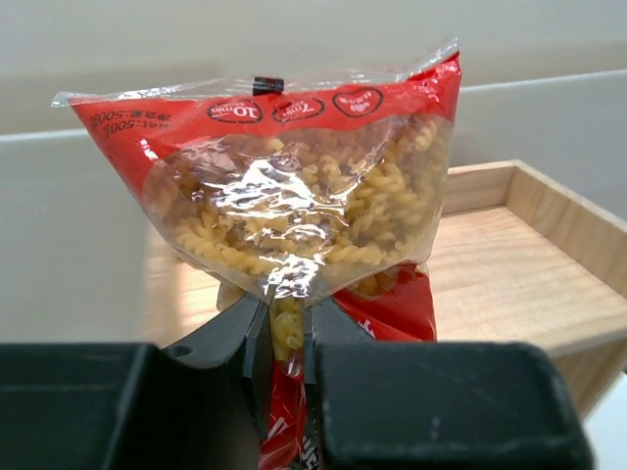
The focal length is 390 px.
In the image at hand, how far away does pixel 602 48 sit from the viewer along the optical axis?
501 millimetres

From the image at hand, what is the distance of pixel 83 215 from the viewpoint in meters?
0.365

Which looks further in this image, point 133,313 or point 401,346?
point 133,313

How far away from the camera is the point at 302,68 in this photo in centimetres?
39.5

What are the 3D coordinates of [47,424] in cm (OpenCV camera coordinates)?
(-2.1, 1.5, 3.1)

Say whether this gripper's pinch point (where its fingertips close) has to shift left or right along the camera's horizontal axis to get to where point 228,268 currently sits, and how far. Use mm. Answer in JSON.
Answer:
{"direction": "left", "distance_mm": 18}

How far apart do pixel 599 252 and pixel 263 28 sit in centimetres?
36.8

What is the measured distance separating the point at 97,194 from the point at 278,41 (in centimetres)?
22.8

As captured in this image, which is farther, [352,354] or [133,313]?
[133,313]

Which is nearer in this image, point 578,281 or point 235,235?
point 235,235

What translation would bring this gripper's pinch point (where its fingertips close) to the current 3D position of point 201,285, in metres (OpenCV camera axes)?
(-0.080, 0.021, 0.164)

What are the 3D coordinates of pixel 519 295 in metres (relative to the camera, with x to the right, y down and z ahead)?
(0.177, 0.047, 0.317)

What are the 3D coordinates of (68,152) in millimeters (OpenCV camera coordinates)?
(-208, -75, 332)

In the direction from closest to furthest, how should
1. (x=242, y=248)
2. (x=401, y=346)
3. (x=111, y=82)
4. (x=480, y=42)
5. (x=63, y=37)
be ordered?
(x=401, y=346) < (x=242, y=248) < (x=63, y=37) < (x=111, y=82) < (x=480, y=42)

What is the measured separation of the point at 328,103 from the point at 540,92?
43.0 centimetres

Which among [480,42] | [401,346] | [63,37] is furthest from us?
[480,42]

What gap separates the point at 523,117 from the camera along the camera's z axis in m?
0.463

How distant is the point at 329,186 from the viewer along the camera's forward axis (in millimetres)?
125

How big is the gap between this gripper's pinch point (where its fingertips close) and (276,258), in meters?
0.036

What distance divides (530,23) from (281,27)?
305mm

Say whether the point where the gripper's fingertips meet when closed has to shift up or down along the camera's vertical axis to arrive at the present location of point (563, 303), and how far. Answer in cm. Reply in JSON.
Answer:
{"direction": "down", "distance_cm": 3.6}

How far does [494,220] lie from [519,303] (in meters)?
0.126

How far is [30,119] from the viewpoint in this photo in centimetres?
34.3

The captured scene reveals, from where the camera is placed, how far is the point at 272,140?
131mm

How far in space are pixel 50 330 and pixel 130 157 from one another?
0.398 m

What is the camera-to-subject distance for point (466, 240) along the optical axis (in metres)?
0.380

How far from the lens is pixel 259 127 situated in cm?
13.4
